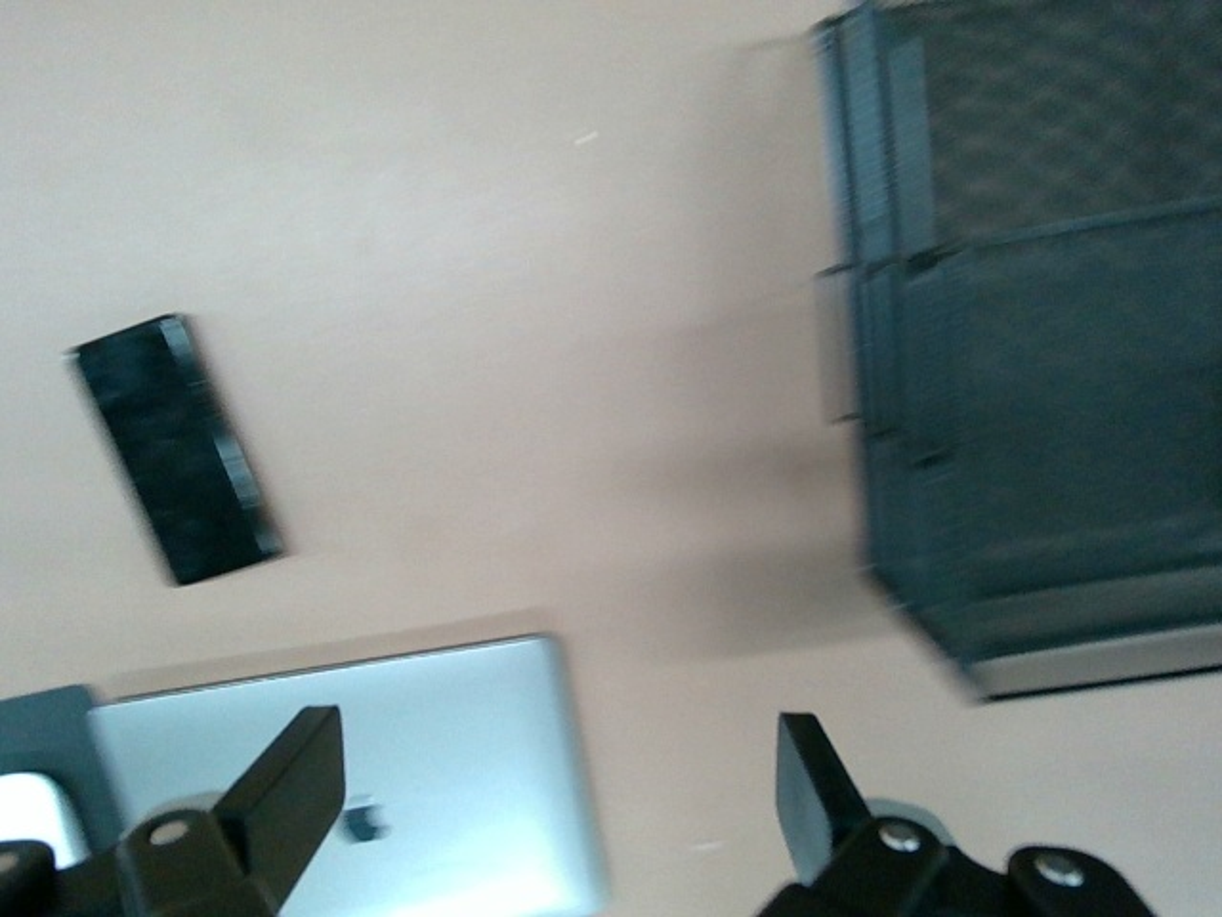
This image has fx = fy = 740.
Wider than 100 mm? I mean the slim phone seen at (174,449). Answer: nope
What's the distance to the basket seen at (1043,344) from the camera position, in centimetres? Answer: about 44.2 cm
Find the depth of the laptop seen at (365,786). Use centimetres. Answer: about 49.2 cm
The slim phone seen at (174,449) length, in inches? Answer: about 6.2 in
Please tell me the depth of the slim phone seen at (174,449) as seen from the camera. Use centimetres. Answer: about 45.0 cm
